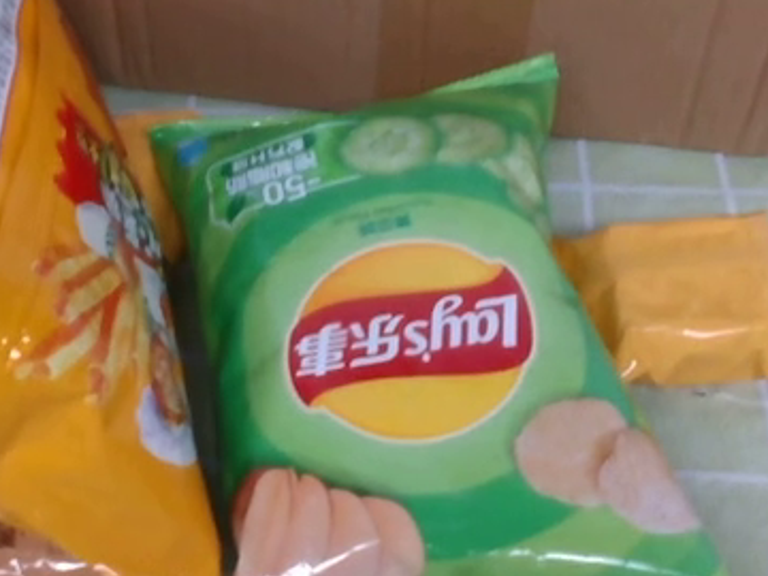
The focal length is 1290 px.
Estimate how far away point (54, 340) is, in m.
0.298
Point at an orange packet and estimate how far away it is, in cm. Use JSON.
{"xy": [696, 304], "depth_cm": 39.1}
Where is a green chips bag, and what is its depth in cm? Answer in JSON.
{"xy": [436, 442], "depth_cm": 33.5}
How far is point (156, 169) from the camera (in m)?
0.434
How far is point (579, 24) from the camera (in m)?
0.428
